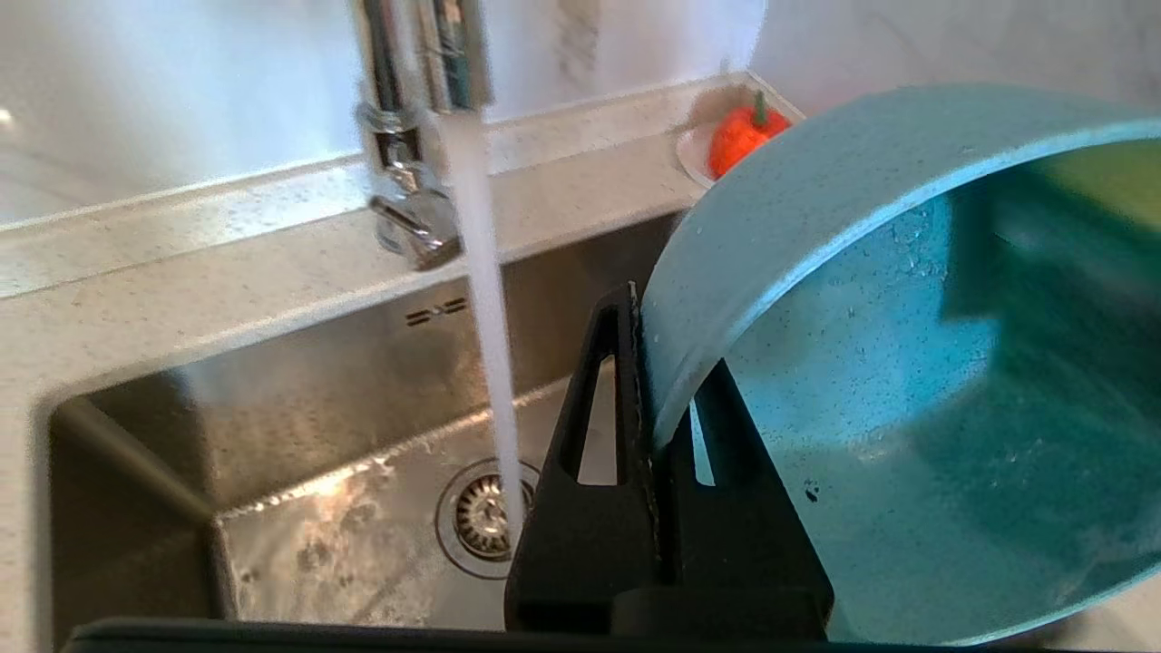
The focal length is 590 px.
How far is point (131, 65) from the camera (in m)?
0.356
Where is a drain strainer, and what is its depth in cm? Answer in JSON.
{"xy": [469, 511], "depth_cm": 55.4}
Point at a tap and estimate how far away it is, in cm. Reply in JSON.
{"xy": [421, 225], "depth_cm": 37.0}
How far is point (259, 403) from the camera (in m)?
0.454
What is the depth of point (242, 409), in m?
0.449
